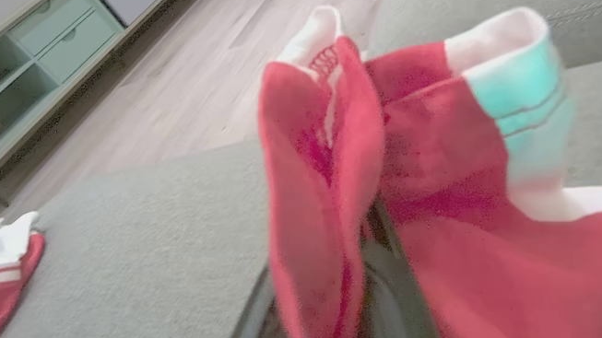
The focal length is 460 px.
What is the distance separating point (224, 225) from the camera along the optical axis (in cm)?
31.4

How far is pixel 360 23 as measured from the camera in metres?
1.338

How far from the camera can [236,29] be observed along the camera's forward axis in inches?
76.06

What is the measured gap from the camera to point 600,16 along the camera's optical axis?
1.107 ft

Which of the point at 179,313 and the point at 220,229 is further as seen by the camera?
the point at 220,229

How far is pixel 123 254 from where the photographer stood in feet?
1.171

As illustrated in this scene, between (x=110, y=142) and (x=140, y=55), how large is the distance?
0.863 metres

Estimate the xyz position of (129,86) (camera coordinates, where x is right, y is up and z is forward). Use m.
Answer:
(-0.801, 0.391, 2.169)

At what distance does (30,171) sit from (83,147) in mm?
313

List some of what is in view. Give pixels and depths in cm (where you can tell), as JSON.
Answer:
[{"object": "low cabinet", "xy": [45, 57], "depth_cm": 199.8}, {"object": "garment", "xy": [572, 314]}]

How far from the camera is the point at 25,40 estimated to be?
6.357ft

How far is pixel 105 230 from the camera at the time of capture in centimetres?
40.8

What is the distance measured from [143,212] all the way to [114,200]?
70 mm

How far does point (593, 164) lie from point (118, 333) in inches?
11.01

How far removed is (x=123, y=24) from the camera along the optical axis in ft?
7.501

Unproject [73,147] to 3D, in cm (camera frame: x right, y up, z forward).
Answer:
(-94.5, 9.0, 194.9)
